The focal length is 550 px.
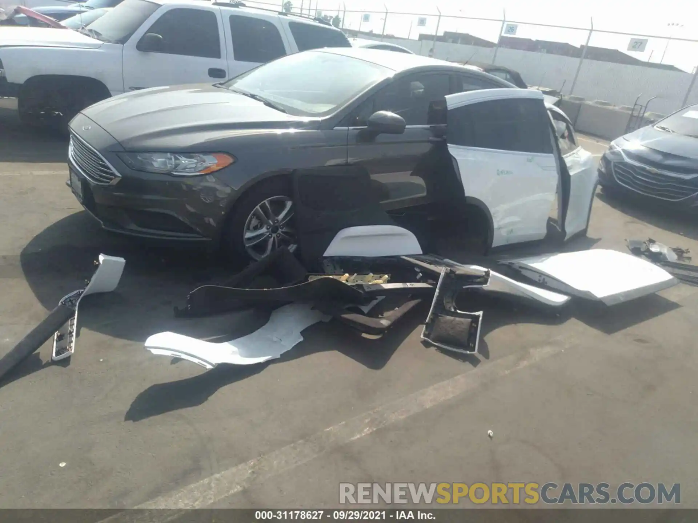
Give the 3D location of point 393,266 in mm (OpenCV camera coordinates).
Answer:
(356, 42, 4359)

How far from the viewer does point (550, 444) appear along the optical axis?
9.99 feet

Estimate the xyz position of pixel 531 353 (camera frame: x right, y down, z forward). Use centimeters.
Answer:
(131, 66, 393)

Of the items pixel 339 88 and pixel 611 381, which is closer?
pixel 611 381

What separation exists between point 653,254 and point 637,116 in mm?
10239

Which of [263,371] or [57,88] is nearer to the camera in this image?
[263,371]

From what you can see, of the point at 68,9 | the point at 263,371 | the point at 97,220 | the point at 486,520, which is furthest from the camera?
the point at 68,9

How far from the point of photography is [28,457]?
2.44 meters

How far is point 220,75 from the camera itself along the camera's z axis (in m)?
7.54

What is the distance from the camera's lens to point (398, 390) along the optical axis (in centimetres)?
329

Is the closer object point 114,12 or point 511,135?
point 511,135

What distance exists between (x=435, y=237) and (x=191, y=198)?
235 centimetres

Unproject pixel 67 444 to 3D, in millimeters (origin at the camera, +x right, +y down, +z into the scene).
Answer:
(-1305, 847, 2541)

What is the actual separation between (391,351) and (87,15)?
8.05 m

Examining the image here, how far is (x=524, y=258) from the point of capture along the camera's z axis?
5164 millimetres

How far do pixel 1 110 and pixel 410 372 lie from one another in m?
8.49

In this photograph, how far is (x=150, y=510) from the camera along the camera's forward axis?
2.29 metres

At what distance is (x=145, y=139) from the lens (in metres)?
3.76

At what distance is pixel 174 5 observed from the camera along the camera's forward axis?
23.6 ft

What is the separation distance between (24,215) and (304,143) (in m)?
2.70

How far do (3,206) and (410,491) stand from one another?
447 centimetres

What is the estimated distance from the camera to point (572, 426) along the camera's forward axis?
3219mm

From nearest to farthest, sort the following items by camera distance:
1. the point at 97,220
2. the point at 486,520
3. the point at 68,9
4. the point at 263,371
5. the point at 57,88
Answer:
the point at 486,520 < the point at 263,371 < the point at 97,220 < the point at 57,88 < the point at 68,9
